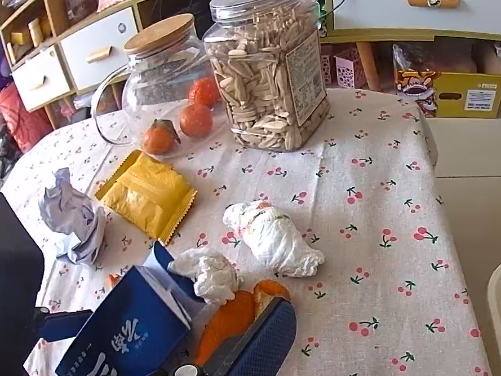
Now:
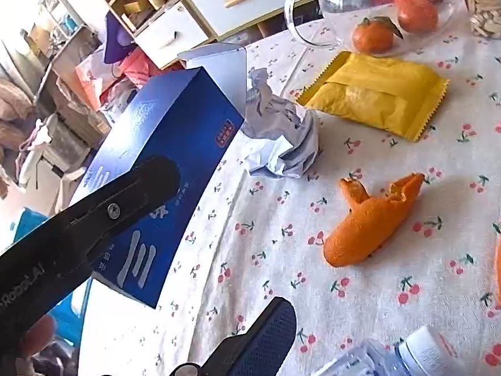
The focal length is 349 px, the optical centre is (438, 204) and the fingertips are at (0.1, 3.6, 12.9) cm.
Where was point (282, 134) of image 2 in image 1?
[73, 230]
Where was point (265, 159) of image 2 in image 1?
[66, 248]
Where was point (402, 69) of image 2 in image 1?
[166, 177]
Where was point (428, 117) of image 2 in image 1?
[175, 225]
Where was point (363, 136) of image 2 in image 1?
[134, 235]
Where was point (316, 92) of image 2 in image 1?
[109, 189]
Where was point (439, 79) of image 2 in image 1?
[190, 189]
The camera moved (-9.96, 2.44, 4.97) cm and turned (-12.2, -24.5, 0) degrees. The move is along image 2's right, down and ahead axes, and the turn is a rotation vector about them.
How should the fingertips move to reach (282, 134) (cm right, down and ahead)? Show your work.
In image 1: (73, 230)
Lens distortion: too large to triangulate
Depth ≈ 23.0 cm
Right of the camera ≈ -11.3 cm
Down from the camera ≈ -5.1 cm
Offset = (right, down, depth) - fingertips = (-11.3, -5.1, 23.0) - (0.1, 3.6, 12.9) = (-11.4, -8.7, 10.1) cm
Would closing now pinch that exact spot? no
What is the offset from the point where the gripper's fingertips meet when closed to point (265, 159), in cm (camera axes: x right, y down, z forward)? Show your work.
In image 1: (66, 248)
Lens distortion: too large to triangulate
Depth ≈ 25.4 cm
Right of the camera ≈ -14.0 cm
Down from the camera ≈ -3.6 cm
Offset = (right, down, depth) - fingertips = (-14.0, -3.6, 25.4) - (0.1, 3.6, 12.9) = (-14.1, -7.2, 12.5) cm
Would closing now pinch that exact spot? no
